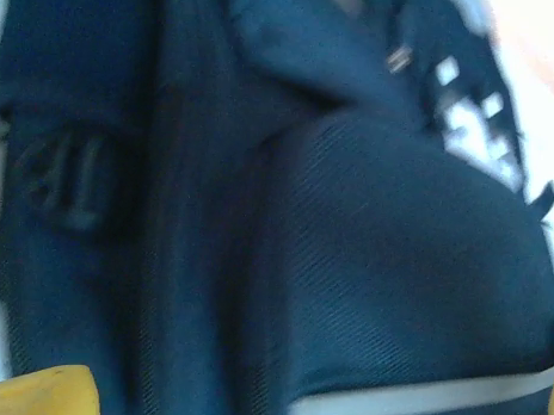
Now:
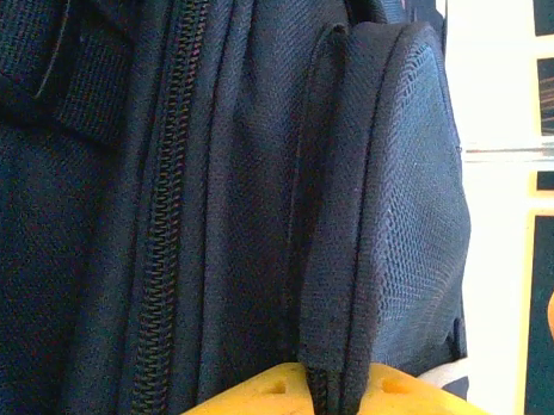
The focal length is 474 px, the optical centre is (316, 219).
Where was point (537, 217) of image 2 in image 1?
out of view
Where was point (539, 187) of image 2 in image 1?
out of view
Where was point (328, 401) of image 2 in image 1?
on the gripper
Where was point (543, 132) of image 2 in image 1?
out of view
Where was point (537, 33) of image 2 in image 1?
out of view
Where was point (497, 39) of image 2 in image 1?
out of view
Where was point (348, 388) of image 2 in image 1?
on the gripper
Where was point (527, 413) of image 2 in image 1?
out of view
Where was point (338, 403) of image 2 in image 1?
on the gripper
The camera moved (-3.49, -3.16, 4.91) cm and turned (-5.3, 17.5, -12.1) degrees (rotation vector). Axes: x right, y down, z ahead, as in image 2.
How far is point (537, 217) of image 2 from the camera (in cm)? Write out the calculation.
Same point in image 1: out of view, so can't triangulate
Depth by eye: about 76.1 cm
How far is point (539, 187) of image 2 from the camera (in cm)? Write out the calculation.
Same point in image 1: out of view, so can't triangulate
Depth by eye: about 77.5 cm
